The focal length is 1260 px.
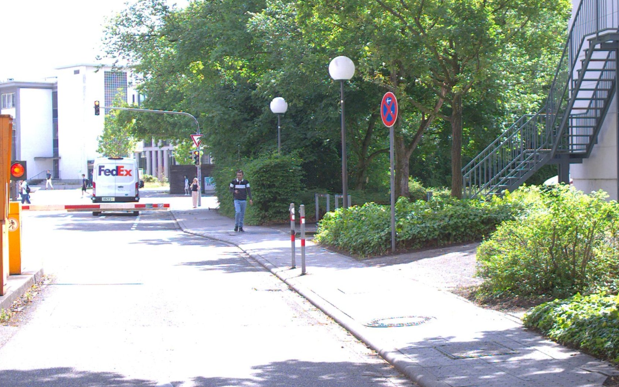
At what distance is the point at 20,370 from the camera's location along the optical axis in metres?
9.69

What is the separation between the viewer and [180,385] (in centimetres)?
896

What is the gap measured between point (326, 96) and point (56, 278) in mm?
24503

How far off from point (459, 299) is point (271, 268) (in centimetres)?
741

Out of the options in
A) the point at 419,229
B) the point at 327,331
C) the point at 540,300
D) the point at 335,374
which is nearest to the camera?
the point at 335,374

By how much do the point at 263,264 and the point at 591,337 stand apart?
12.6 m

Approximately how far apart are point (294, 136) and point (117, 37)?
18.7m

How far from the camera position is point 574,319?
423 inches

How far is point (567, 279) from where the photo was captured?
521 inches

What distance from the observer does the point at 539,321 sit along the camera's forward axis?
11338 millimetres

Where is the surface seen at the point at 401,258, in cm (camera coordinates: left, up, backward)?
(-158, -109, -2151)

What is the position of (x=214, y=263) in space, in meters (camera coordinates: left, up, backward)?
(1.70, -1.25, -22.64)

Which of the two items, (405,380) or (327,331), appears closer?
(405,380)

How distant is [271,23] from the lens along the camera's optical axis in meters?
38.3

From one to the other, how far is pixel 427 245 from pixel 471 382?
42.0ft

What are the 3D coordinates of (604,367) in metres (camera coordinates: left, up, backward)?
(-2.18, -1.28, -9.34)

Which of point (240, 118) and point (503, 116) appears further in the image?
point (240, 118)

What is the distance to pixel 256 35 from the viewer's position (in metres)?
43.6

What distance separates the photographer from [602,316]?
1088cm

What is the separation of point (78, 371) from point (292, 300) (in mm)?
6273

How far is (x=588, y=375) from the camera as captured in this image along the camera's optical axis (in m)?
8.99

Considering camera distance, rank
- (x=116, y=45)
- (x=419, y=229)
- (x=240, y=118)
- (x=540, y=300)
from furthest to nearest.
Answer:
(x=116, y=45) > (x=240, y=118) > (x=419, y=229) > (x=540, y=300)

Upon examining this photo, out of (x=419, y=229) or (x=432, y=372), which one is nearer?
(x=432, y=372)
